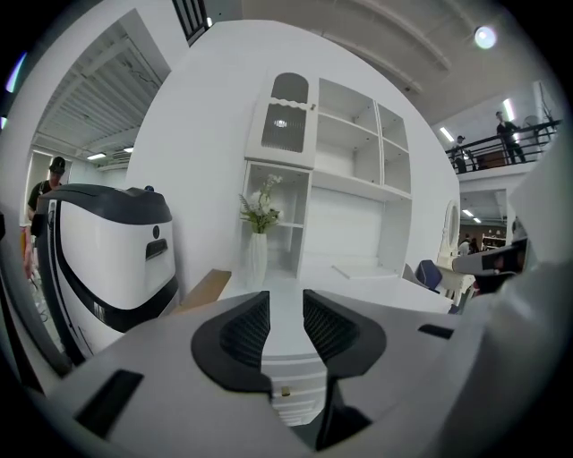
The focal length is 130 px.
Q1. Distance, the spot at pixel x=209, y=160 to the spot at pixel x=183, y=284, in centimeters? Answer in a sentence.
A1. The Euclidean distance from the spot at pixel x=209, y=160 to the spot at pixel x=183, y=284 measures 81.1 centimeters.

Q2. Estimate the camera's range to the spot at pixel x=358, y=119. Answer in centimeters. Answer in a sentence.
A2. The spot at pixel x=358, y=119 is at a depth of 77.3 centimeters.

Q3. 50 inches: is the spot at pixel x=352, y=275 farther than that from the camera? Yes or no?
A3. no

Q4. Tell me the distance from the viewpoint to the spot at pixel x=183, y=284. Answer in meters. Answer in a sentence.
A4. From the viewpoint of this photo, the spot at pixel x=183, y=284 is 0.727 meters away.

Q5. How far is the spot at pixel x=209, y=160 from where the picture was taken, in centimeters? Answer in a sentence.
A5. Looking through the camera, the spot at pixel x=209, y=160 is about 71.0 centimeters away.

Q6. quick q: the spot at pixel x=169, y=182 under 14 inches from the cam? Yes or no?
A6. no

